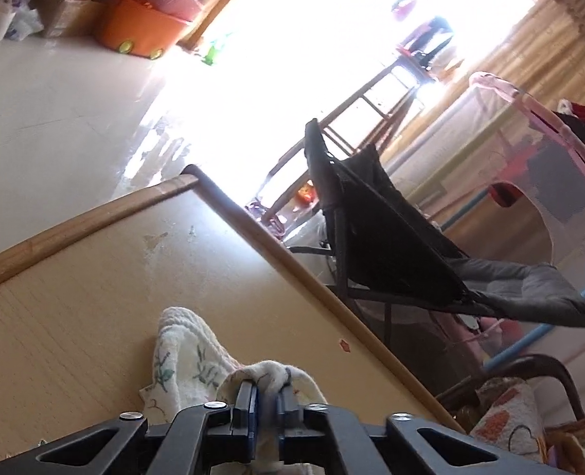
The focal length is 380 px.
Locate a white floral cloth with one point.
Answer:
(194,358)

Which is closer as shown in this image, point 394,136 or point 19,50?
point 19,50

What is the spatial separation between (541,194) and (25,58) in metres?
2.030

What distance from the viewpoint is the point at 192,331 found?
0.643ft

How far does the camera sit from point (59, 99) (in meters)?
1.127

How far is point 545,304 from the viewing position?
2.355ft

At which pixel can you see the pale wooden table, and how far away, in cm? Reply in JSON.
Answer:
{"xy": [19, 332], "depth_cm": 14.8}

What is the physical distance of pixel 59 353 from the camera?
0.157 m

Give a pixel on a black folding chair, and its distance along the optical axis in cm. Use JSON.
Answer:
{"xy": [385, 230], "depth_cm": 84.3}

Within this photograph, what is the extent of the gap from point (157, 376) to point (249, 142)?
1.947 metres

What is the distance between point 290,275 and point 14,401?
0.888ft

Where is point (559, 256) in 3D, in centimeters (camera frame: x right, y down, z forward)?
(97.3, 3.0, 115.3)

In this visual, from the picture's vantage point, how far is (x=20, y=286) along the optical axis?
0.165 metres

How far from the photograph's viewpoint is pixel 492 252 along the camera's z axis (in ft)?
7.289

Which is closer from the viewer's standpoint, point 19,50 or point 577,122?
point 19,50

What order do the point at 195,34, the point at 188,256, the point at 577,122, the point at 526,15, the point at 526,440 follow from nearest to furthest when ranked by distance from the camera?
the point at 188,256
the point at 526,440
the point at 577,122
the point at 526,15
the point at 195,34

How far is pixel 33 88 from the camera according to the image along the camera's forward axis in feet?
3.471

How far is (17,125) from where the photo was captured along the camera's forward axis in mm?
889

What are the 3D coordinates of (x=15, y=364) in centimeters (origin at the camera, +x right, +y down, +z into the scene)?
(-12.8, 5.4, 13.5)

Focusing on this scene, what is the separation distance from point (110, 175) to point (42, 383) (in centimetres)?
103.4
